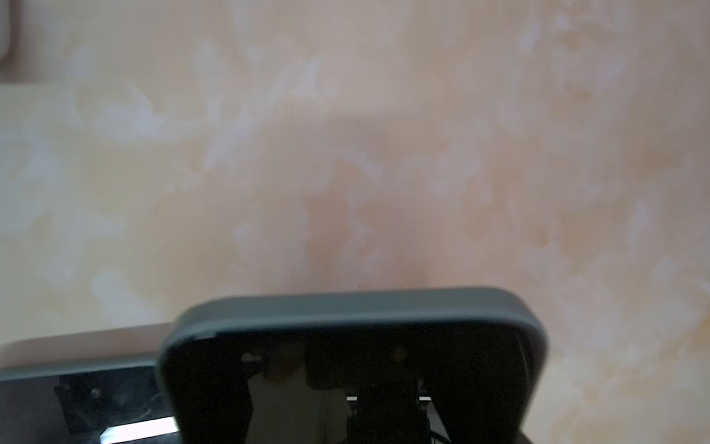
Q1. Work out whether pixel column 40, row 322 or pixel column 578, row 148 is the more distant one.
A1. Pixel column 578, row 148.

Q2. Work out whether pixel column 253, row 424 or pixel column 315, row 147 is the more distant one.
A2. Pixel column 315, row 147.

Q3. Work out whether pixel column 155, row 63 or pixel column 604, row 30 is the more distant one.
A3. Pixel column 604, row 30.

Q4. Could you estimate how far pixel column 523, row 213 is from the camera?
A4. 12.6 cm.

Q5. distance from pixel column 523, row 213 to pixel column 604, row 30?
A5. 7.3 cm.

